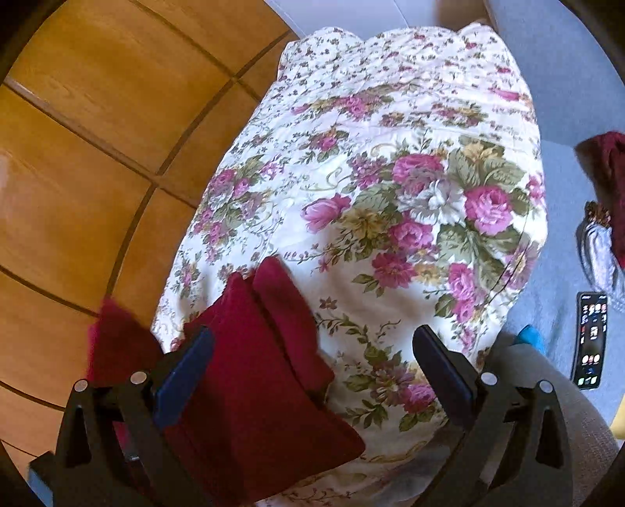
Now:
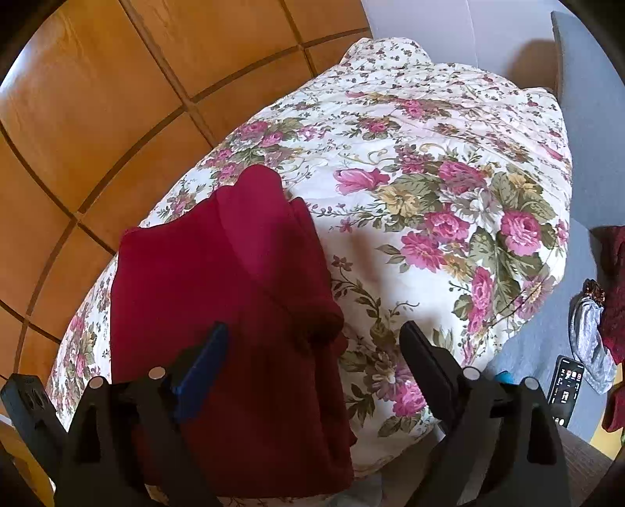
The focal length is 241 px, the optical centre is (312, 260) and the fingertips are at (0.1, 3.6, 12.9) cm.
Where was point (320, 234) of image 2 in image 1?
[304, 281]
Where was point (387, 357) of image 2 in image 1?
[385, 372]
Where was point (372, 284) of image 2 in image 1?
[356, 314]
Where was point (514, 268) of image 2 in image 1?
[491, 248]
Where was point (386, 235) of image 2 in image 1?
[357, 265]
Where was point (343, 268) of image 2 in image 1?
[329, 308]
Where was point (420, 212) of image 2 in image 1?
[384, 228]
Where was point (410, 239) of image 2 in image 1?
[379, 262]
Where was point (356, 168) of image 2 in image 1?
[319, 198]
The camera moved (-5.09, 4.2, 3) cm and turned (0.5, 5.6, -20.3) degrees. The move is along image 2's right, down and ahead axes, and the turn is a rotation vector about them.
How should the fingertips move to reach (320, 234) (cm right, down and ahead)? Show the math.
Same point in image 1: (304, 281)
Lens distortion: small
Corrected for the turn = (304, 281) rotated by (-0.5, -5.6, 20.3) degrees = (273, 275)
Disparity in x = 273 - 320 = -47 px
Pixels from centre = 273 - 312 = -39 px
Depth = (focal length * move right - pixels from centre * move ahead) / disparity = (241 * (-5.09) - (-39) * 3) / (-47) = (-1226.69 - (-117)) / (-47) = -1109.69 / (-47) = 23.6 cm
Right of the camera = (x - centre x) * depth / focal length = (320 - 312) * 23.6 / 241 = 0.8 cm
Down from the camera = (y - centre y) * depth / focal length = (234 - 260) * 23.6 / 241 = -2.5 cm
From the fingertips = (right, down, depth) - fingertips = (0.8, -2.5, 23.6) - (0.1, 3.6, 12.9) = (0.7, -6.1, 10.7) cm
Would closing now pinch that exact spot? no
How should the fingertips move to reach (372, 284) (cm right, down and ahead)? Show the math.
Same point in image 1: (356, 314)
Lens distortion: small
Corrected for the turn = (356, 314) rotated by (-0.5, -5.6, 20.3) degrees = (311, 323)
Disparity in x = 311 - 372 = -61 px
Pixels from centre = 311 - 312 = -1 px
Depth = (focal length * move right - pixels from centre * move ahead) / disparity = (241 * (-5.09) - (-1) * 3) / (-61) = (-1226.69 - (-3)) / (-61) = -1223.69 / (-61) = 20.1 cm
Right of the camera = (x - centre x) * depth / focal length = (372 - 312) * 20.1 / 241 = 5.0 cm
Down from the camera = (y - centre y) * depth / focal length = (284 - 260) * 20.1 / 241 = 2.0 cm
From the fingertips = (right, down, depth) - fingertips = (5.0, 2.0, 20.1) - (0.1, 3.6, 12.9) = (4.9, -1.6, 7.2) cm
Would closing now pinch that exact spot? no
